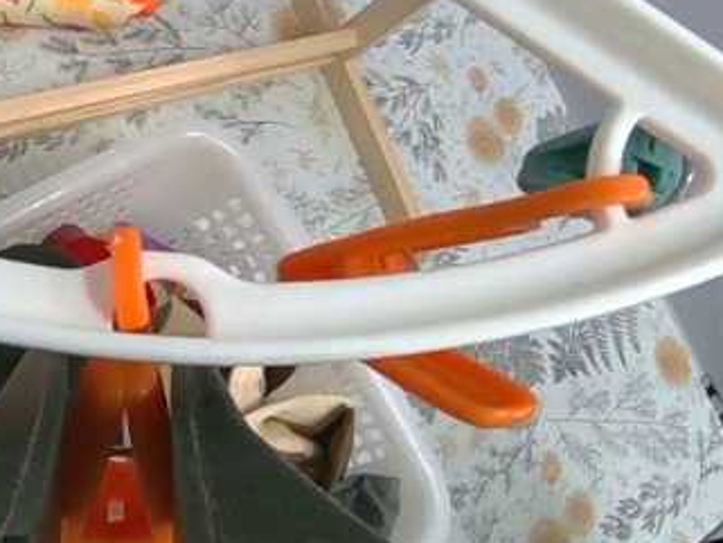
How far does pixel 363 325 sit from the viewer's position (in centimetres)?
11.6

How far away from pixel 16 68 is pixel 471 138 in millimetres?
369

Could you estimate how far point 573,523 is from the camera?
0.741 metres

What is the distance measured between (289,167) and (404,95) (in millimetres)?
134

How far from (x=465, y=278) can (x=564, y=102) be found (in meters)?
0.775

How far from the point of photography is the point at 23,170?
54.0 centimetres

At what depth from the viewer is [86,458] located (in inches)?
4.71

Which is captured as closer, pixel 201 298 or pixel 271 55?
pixel 201 298

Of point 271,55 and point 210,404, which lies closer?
point 210,404

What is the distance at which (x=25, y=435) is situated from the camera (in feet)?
0.324

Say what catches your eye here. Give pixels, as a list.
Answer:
- orange clip (125, 476)

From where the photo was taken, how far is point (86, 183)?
45.5cm

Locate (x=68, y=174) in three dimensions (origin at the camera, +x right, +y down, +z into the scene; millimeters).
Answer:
(-140, -46, 447)

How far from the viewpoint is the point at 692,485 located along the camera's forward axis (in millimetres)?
834

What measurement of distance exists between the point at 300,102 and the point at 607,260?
582mm

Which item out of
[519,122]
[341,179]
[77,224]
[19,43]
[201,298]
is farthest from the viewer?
[519,122]

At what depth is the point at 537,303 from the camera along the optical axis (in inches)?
4.79

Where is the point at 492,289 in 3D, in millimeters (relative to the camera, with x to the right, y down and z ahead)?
(15, 2, 121)
